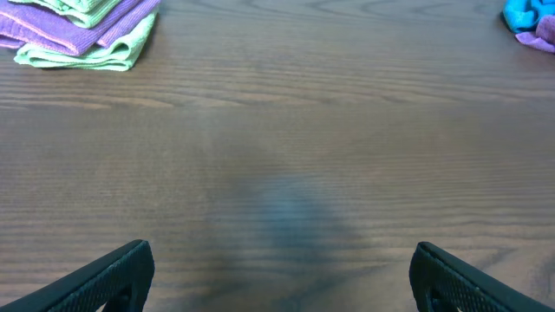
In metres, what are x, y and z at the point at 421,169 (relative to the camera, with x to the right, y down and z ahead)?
(0.139, 0.013, 0.277)

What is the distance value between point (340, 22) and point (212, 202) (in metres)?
0.36

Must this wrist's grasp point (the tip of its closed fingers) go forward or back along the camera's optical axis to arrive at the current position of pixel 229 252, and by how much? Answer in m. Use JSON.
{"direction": "forward", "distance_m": 0.113}

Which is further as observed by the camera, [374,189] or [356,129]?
[356,129]

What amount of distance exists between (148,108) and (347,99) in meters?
0.22

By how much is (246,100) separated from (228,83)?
34 millimetres

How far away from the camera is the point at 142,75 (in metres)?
0.32

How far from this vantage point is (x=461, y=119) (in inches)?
13.02

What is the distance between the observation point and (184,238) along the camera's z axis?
0.21 m

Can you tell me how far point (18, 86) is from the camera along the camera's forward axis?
0.944 ft

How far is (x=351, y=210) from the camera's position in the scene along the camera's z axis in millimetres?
240

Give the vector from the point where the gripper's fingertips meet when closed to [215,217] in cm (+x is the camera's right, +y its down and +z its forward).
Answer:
(-5.0, 1.5, 12.8)

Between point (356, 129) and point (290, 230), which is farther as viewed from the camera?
point (356, 129)

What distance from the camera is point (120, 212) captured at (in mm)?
217

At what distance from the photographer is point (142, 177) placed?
239 millimetres

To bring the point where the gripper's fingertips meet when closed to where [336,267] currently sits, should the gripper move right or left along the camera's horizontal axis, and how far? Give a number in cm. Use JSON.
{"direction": "right", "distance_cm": 4.3}

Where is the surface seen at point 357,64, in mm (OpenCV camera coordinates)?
(105, -124, 377)

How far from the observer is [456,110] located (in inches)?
13.39

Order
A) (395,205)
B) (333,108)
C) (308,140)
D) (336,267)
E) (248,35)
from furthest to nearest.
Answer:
(248,35), (333,108), (308,140), (395,205), (336,267)

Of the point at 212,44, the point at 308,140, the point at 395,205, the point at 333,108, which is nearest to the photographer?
the point at 395,205

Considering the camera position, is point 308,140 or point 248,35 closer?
point 308,140

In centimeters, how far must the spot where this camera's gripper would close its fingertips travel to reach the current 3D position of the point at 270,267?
11.9

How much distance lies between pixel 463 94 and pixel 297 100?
224mm

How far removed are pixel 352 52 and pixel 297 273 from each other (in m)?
0.31

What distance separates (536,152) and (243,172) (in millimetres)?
323

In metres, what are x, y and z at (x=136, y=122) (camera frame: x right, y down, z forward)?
(-0.141, -0.033, 0.275)

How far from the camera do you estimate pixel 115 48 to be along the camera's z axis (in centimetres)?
31.3
